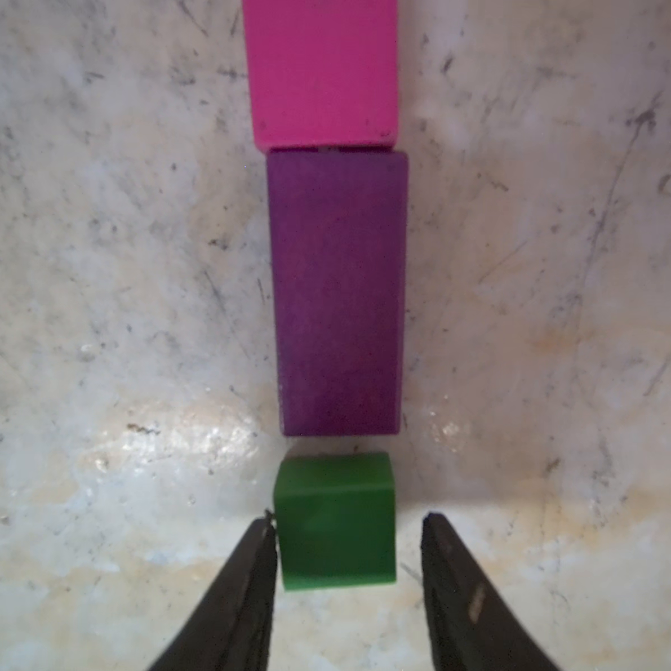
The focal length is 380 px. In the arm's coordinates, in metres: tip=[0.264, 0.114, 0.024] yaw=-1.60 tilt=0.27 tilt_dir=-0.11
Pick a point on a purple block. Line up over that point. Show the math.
Purple block: at (338, 195)
Going straight down, the gripper lands at: (344, 550)
Error right in the picture ≈ -0.001 m
Error up in the picture ≈ 0.079 m
Picture right, in the arm's axes = (cos(yaw), sin(yaw)) = (cos(-1.60), sin(-1.60)) = (-0.029, -1.000)
Picture up, in the arm's axes = (-sin(yaw), cos(yaw)) = (1.000, -0.029)
Move = error right × picture right + error up × picture up = -0.001 × (-0.029, -1.000) + 0.079 × (1.000, -0.029) = (0.079, -0.001) m
New position = tip + move = (0.264, 0.114) + (0.079, -0.001) = (0.343, 0.113) m
Length of the move = √(0.079² + (-0.001)²) = 0.079 m
Already lined up (within 0.02 m)? 0.079 ≥ 0.02, so no
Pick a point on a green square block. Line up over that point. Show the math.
Green square block: at (335, 508)
Going straight down, the gripper lands at: (344, 550)
Error right in the picture ≈ -0.002 m
Error up in the picture ≈ 0.011 m
Picture right, in the arm's axes = (cos(yaw), sin(yaw)) = (cos(-1.60), sin(-1.60)) = (-0.029, -1.000)
Picture up, in the arm's axes = (-sin(yaw), cos(yaw)) = (1.000, -0.029)
Move = error right × picture right + error up × picture up = -0.002 × (-0.029, -1.000) + 0.011 × (1.000, -0.029) = (0.011, 0.002) m
New position = tip + move = (0.264, 0.114) + (0.011, 0.002) = (0.275, 0.116) m
Length of the move = √(0.011² + 0.002²) = 0.011 m
Already lined up (within 0.02 m)? 0.011 < 0.02, so yes
